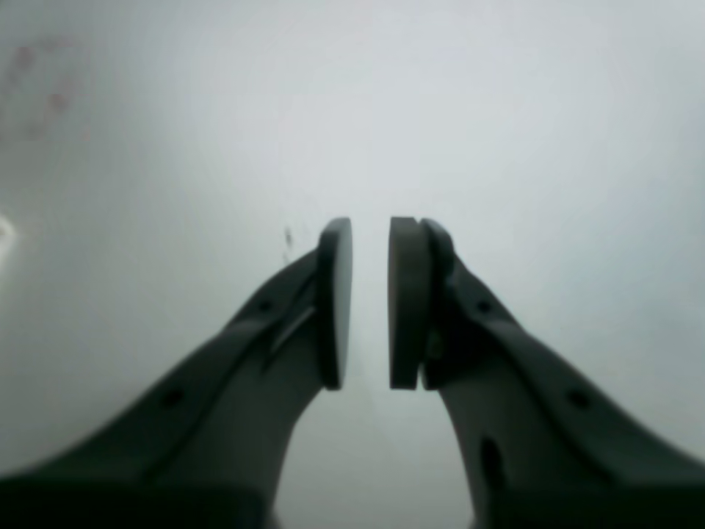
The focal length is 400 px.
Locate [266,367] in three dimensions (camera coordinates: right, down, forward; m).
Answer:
(-0.016, 0.020, 0.077)

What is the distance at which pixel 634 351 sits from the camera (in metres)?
0.174

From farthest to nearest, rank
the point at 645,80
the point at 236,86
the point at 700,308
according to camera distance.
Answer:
the point at 236,86 > the point at 645,80 > the point at 700,308

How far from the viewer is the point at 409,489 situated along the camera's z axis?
0.169m

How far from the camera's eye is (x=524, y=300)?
0.629 feet

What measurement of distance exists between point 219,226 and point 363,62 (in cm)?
16.5

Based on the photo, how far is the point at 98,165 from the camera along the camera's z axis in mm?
328

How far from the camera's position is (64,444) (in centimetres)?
22.0

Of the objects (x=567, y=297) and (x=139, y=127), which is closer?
(x=567, y=297)

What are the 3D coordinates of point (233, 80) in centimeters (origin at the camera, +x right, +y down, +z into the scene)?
(-9.7, -15.1, 33.6)

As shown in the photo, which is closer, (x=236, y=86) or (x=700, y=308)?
(x=700, y=308)

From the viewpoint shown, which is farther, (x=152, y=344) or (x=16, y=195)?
(x=16, y=195)

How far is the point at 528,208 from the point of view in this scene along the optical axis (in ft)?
0.698

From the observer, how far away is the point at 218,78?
34.3 cm

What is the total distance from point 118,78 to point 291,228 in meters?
0.267

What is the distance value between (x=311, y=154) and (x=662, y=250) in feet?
0.696

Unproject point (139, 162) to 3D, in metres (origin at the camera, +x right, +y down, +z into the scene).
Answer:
(-0.162, -0.078, 0.317)

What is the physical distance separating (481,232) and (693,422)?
0.125 meters

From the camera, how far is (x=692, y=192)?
195mm

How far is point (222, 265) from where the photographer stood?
24.9 centimetres

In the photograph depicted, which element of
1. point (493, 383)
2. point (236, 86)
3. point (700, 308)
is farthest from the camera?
point (236, 86)

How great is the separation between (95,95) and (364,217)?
1.006ft

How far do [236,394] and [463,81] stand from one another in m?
0.267
